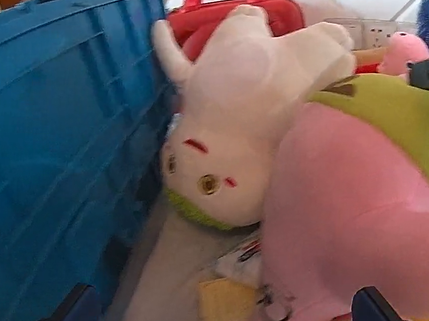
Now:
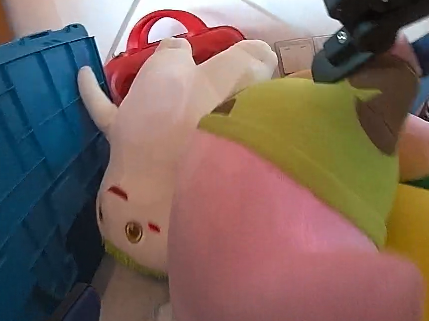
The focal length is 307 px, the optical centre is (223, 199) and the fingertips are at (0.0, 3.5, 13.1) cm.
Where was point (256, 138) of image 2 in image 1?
[380, 121]
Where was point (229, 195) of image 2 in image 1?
[356, 164]
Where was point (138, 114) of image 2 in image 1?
[222, 75]
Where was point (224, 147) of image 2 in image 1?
[353, 124]
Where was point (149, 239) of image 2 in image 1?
[223, 193]
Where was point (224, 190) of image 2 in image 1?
[351, 159]
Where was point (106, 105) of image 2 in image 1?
[181, 60]
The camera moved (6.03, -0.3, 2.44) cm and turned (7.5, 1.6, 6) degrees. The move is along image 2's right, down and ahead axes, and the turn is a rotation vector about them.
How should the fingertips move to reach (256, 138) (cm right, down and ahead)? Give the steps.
Match in image 1: (380, 121)
Lens distortion: too large to triangulate
Depth: about 11.6 cm
Right of the camera = (x - centre x) * depth / focal length = (256 - 223) * 11.6 / 307 = 1.2 cm
Down from the camera = (y - centre y) * depth / focal length = (138 - 199) * 11.6 / 307 = -2.3 cm
Offset = (right, down, depth) - fingertips = (1.2, -2.3, 11.6) - (0.0, 3.5, 13.1) = (1.2, -5.8, -1.5) cm
Between the fingers? no
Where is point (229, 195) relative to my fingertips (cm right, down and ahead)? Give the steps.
Match in image 1: (356, 164)
Lens distortion: too large to triangulate
Depth: about 11.4 cm
Right of the camera = (x - centre x) * depth / focal length = (229 - 223) * 11.4 / 307 = 0.2 cm
Down from the camera = (y - centre y) * depth / focal length = (195 - 199) * 11.4 / 307 = -0.1 cm
Offset = (right, down, depth) - fingertips = (0.2, -0.1, 11.4) - (0.0, 3.5, 13.1) = (0.2, -3.6, -1.7) cm
Between the fingers? no
